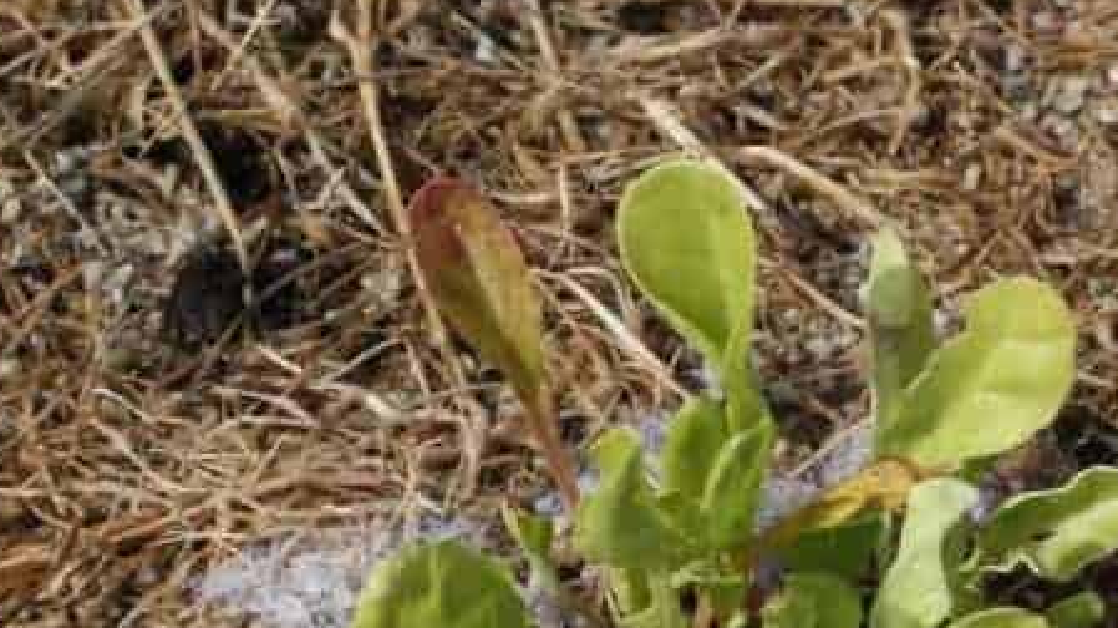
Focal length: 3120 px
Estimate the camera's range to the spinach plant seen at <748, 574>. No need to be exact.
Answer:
17 in
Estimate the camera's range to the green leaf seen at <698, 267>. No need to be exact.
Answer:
17 in
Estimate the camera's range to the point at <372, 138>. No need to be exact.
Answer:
20 in
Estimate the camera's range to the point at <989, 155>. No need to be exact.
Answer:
21 in
